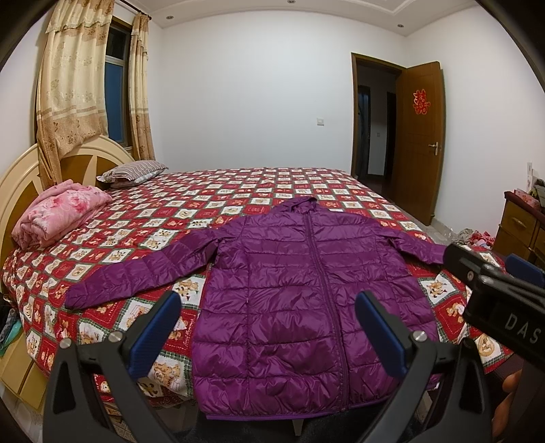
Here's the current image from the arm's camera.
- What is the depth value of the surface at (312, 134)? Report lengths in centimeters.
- 217.6 centimeters or so.
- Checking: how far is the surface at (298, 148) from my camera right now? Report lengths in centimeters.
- 225.3 centimeters from the camera.
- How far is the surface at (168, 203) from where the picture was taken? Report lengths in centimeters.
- Roughly 86.3 centimeters.
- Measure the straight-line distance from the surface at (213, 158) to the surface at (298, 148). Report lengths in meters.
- Close to 1.003 meters.
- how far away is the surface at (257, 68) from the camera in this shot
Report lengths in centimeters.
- It's about 182.5 centimeters away.
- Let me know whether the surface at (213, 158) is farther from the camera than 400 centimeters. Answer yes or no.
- No.
